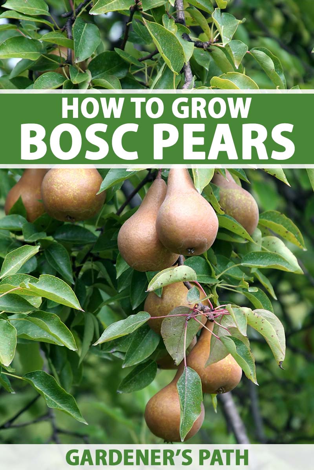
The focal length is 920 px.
Prompt: How far do you reckon the brown pear at x=146, y=234 is from the green leaf at x=188, y=400? Give it in meters.
Response: 0.188

Prompt: If I drew a straight line from the spot at pixel x=66, y=400 to the spot at pixel x=141, y=298, how long would it be? Give it in meters.
Response: 0.163

Prompt: How far away from the viewer does the spot at pixel x=141, y=298 sit? Give it in meters.
Response: 1.132

Prompt: Tell me how far into the scene the green leaf at x=188, y=400 sits, measured from the camera. Give it in meters.
Response: 0.988

